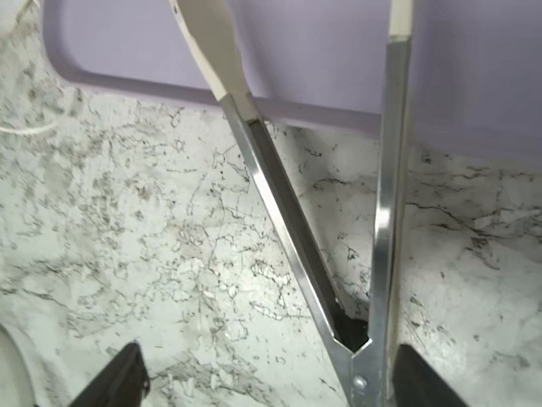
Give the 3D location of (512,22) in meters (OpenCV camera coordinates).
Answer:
(0.090, -0.064, 0.124)

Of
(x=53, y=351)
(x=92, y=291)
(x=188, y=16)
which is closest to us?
(x=188, y=16)

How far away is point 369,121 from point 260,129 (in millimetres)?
47

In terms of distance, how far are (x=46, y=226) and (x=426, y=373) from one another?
259 millimetres

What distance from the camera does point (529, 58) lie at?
0.406 feet

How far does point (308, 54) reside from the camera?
0.512 feet

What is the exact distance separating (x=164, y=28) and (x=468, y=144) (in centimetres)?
16.2

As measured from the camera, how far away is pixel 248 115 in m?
0.141

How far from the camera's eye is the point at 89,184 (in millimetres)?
228

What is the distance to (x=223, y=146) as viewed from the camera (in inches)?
7.22

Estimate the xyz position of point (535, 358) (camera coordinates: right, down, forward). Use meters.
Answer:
(0.103, 0.056, 0.141)

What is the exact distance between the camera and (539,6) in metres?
0.120

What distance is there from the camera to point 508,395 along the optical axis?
146 mm

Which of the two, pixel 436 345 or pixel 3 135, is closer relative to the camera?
pixel 436 345

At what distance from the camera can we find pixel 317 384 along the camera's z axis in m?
0.180

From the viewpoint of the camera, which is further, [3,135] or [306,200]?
[3,135]

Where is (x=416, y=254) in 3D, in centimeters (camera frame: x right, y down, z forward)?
(6.3, 2.0, 15.2)

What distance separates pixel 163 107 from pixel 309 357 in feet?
0.486

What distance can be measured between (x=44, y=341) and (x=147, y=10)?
234 mm

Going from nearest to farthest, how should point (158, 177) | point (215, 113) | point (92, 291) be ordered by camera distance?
point (215, 113)
point (158, 177)
point (92, 291)

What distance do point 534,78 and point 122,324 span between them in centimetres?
24.9

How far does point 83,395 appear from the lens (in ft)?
0.258
